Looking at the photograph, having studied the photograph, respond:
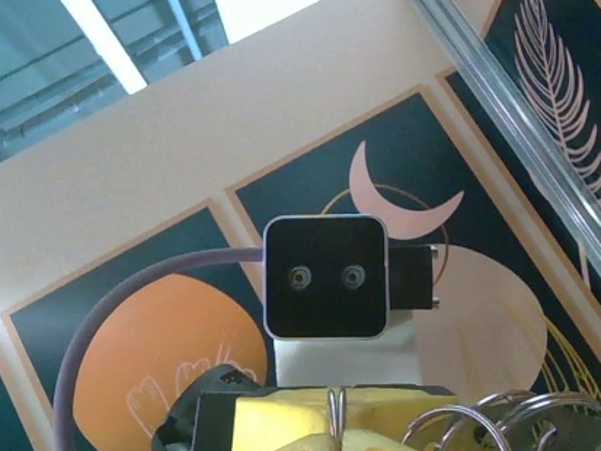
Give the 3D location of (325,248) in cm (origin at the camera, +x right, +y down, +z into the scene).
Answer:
(0.8, 0.8, 19.3)

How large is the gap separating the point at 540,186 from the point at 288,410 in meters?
0.769

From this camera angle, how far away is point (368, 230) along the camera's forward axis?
0.193 metres

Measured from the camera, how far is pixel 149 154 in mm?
833

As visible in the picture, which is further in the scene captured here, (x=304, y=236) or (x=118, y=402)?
(x=118, y=402)

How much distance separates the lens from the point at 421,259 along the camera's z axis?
0.196m

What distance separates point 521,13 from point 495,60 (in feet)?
0.355

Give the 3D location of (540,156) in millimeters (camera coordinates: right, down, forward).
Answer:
(335, -96, 788)

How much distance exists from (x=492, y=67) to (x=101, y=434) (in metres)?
0.733

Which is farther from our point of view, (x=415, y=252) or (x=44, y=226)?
(x=44, y=226)

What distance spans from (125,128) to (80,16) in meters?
1.558

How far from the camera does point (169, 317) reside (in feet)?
2.553

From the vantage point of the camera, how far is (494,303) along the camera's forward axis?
0.764 m

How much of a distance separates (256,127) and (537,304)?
1.521ft

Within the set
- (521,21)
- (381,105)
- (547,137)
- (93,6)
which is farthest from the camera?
(93,6)

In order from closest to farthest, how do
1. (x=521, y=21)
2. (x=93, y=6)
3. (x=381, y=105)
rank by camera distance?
(x=521, y=21), (x=381, y=105), (x=93, y=6)

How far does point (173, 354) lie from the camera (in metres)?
0.767

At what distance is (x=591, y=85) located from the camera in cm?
65.4

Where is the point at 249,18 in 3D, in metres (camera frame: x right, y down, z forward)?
(-0.192, -0.790, 2.241)

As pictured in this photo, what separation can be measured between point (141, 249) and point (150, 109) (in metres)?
0.205

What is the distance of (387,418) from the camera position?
0.108m

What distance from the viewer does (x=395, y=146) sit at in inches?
32.51

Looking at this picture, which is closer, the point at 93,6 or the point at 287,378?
the point at 287,378
